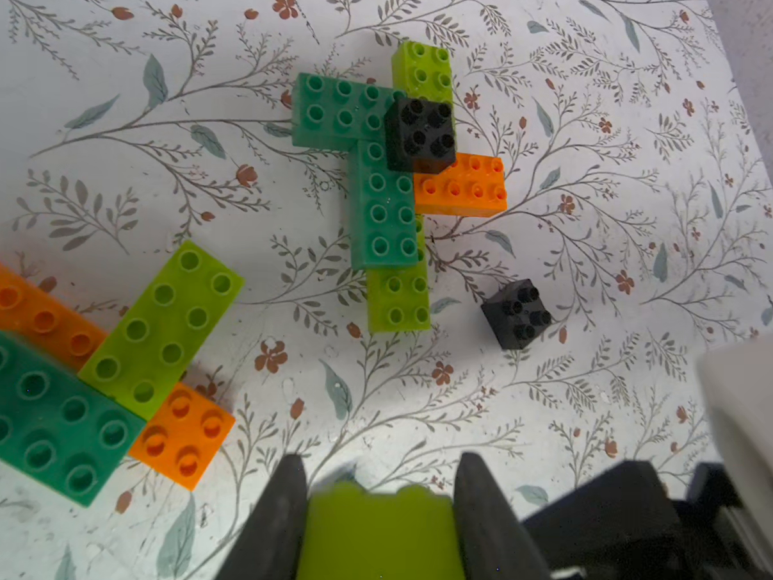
[request] What is the projected distance from the fingertips to the loose black brick along the approach direction?
[reply] Approx. 16.2 cm
